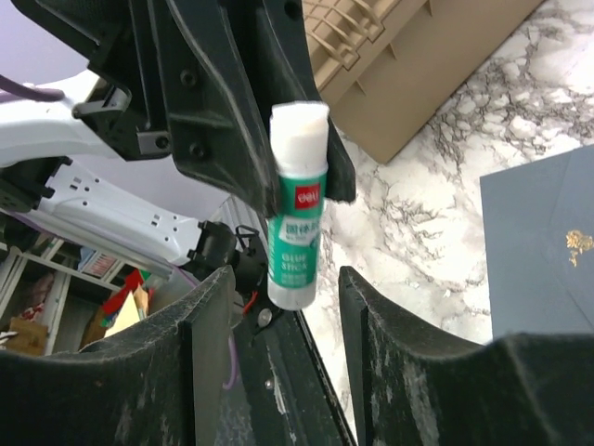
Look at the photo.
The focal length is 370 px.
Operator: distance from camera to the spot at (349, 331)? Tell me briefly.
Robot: The depth of the spot at (349, 331) is 9.9 centimeters.
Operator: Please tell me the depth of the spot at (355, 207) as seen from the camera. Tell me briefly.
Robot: The spot at (355, 207) is at a depth of 55.3 centimeters.
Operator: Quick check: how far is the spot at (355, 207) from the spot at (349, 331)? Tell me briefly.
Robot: Measured in 3D, the distance from the spot at (355, 207) to the spot at (349, 331) is 46.4 centimeters.
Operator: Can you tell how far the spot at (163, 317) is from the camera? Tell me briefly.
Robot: The z-distance from the camera to the spot at (163, 317) is 9.4 centimeters.
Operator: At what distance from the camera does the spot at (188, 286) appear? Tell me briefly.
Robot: Relative to the camera, the spot at (188, 286) sits at a depth of 78.3 centimeters.
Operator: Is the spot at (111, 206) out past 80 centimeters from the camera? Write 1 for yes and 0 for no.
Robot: 0
